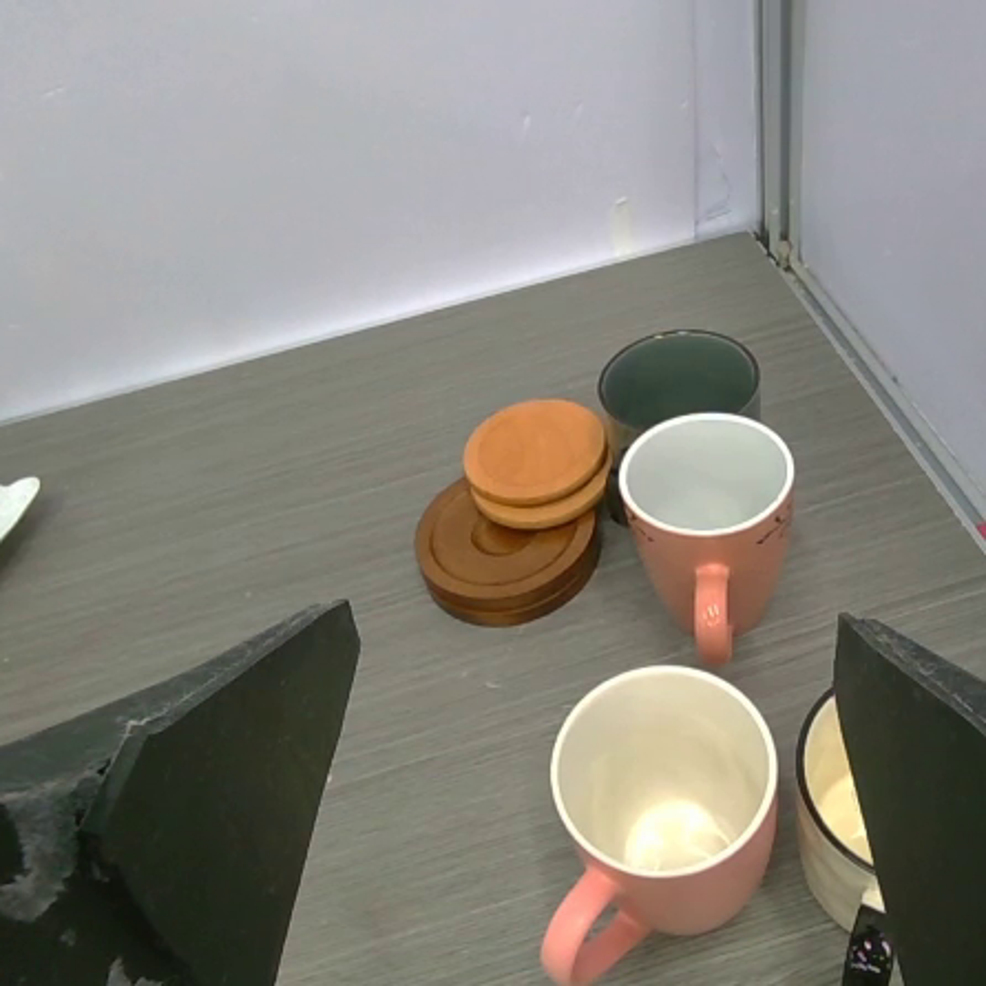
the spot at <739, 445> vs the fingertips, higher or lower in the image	higher
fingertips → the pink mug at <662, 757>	0.229m
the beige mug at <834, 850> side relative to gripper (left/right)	right
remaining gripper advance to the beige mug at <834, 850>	0.029m
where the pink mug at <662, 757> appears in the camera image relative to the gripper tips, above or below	below
